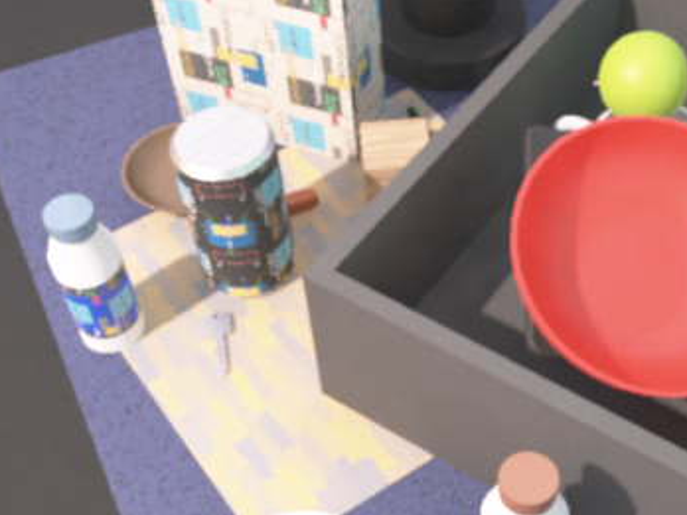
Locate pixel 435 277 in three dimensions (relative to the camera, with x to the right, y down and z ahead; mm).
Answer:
(64, 14, 802)

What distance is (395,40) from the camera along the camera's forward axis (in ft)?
3.068

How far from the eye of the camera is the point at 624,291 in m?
0.699

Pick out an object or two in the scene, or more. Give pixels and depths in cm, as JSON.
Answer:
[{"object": "can", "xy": [233, 200], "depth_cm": 74.1}]

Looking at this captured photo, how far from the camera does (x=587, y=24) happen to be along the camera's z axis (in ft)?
2.757

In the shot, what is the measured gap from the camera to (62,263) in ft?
2.408

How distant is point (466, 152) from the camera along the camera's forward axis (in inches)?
29.83

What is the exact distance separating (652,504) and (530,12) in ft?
1.728

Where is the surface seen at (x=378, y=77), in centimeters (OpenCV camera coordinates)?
(2.7, -13.4, 88.8)

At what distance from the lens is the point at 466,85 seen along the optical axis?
3.069 feet

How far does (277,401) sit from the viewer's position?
2.487 feet

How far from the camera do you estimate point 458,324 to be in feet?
2.571
